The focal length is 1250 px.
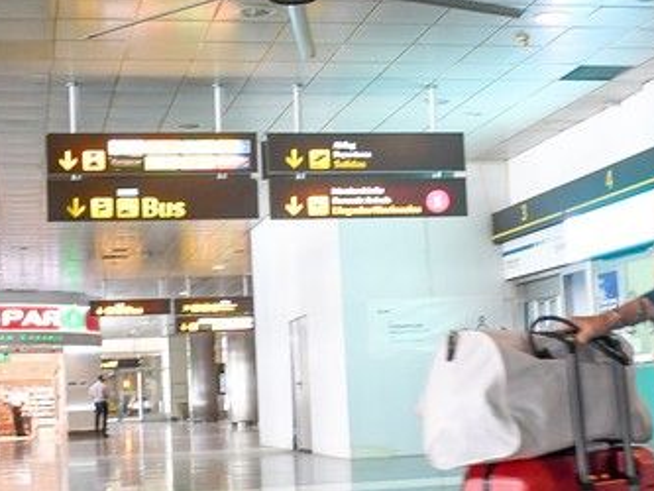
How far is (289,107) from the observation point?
1331 cm

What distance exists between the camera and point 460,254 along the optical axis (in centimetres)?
1692

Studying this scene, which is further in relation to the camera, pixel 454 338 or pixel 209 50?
pixel 209 50

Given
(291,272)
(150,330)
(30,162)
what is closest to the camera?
(30,162)

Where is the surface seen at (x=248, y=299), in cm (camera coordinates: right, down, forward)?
(-218, 150, 3443)

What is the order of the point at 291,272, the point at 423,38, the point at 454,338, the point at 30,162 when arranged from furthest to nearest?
the point at 291,272
the point at 30,162
the point at 423,38
the point at 454,338

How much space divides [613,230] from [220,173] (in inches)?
194

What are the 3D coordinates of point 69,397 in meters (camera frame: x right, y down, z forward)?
(-7.90, 4.68, 37.99)

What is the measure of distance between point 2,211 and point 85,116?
6.96 meters

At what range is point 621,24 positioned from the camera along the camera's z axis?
1089 centimetres

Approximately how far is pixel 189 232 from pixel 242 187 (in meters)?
11.4

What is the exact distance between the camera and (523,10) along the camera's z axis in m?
10.2

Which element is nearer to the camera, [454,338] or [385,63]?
[454,338]

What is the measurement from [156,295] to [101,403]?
3761 mm

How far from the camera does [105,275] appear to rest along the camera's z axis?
99.7 feet

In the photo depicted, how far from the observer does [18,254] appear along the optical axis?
25.4 m

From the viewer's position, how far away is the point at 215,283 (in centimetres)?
3335

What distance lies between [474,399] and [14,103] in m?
10.8

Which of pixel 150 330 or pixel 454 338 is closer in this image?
pixel 454 338

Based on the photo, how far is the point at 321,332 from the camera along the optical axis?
17022 millimetres

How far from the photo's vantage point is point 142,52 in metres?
10.9

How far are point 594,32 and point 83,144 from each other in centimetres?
457

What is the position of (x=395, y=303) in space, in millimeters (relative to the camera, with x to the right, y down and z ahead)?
(893, 761, 16310)
